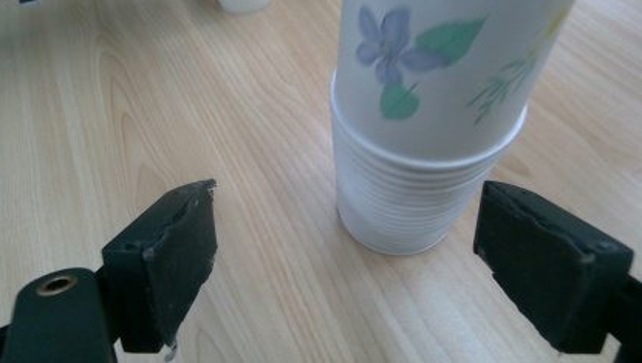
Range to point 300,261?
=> 20.0cm from the camera.
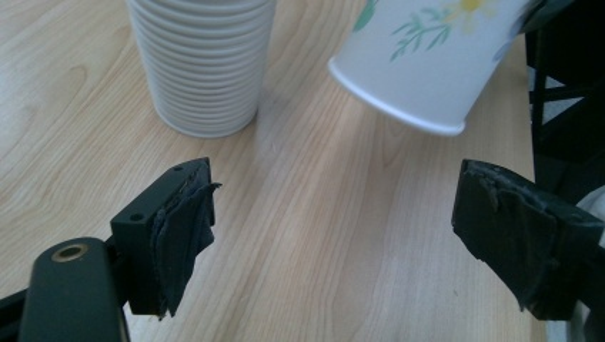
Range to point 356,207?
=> 20.3cm from the camera.
